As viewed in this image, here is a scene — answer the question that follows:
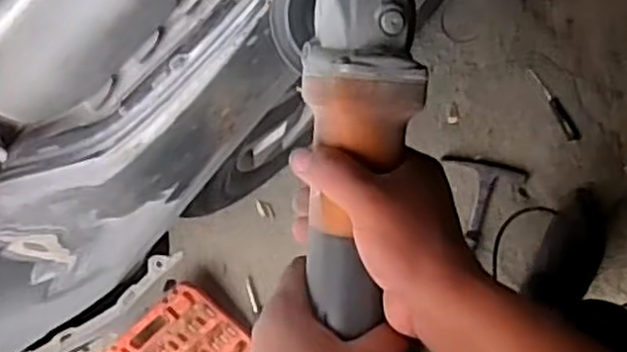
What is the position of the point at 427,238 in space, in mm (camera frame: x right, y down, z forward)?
(66, 36, 415)

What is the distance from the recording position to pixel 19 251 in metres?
0.565

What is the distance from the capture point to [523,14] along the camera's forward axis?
125.0cm

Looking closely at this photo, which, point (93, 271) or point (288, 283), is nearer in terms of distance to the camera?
point (288, 283)

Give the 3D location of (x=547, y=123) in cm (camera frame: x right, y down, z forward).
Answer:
(42.3, -9.5, 127.8)

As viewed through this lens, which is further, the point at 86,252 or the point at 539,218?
the point at 539,218

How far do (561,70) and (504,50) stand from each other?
10.6 centimetres

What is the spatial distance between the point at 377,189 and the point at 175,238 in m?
1.017

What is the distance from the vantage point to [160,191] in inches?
24.34

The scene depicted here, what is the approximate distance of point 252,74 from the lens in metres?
0.562

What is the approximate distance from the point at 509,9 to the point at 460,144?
0.848ft

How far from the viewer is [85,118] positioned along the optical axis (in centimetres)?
51.1

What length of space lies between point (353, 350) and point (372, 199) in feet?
0.297

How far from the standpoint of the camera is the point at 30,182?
0.516 metres

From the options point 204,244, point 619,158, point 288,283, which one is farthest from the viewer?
point 204,244

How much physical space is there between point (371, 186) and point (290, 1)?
153mm

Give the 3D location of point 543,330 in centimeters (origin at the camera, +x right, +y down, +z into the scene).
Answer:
(12.6, 8.4, 39.2)

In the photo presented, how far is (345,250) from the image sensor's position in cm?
45.3

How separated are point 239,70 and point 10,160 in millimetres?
171

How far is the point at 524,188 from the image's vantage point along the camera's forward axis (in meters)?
1.311

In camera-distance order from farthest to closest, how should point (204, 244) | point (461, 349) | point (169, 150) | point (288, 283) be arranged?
point (204, 244), point (169, 150), point (288, 283), point (461, 349)

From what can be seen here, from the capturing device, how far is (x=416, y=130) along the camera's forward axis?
1.300 m

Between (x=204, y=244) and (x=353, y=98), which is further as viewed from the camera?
(x=204, y=244)
